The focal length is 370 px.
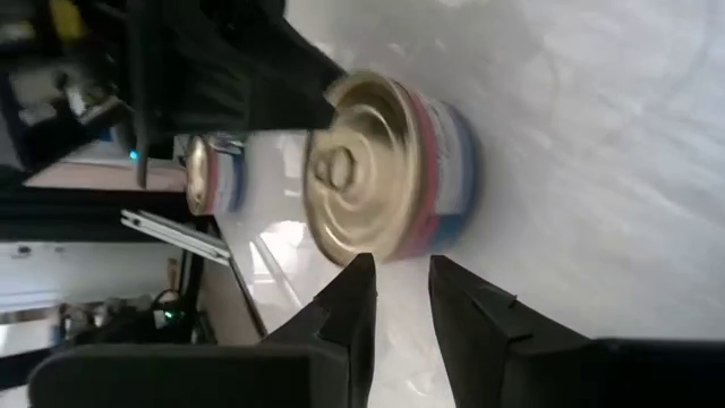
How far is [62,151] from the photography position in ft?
0.420

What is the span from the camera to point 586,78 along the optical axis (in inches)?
5.01

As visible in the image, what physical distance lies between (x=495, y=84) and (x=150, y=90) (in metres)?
0.139

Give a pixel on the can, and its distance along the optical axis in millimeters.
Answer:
(380, 169), 150 millimeters

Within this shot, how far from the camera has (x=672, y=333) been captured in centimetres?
10.8

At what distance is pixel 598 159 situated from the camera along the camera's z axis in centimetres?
12.4

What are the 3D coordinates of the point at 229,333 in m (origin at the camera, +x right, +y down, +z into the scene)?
(-0.172, 0.159, 0.451)

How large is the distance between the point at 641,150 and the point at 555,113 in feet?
0.105

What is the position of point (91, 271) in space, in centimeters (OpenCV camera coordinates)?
(-271.9, 64.4, 355.7)

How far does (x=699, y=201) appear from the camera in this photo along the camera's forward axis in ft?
0.338

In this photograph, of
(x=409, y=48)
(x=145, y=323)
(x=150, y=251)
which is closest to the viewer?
(x=409, y=48)

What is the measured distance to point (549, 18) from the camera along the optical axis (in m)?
0.138

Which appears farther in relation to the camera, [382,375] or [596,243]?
[382,375]

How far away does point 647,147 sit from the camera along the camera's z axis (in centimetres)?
11.3

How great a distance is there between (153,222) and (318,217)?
37.5 centimetres

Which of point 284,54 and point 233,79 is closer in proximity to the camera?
point 233,79

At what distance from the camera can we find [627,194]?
117 mm

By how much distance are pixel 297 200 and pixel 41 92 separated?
20.2 centimetres
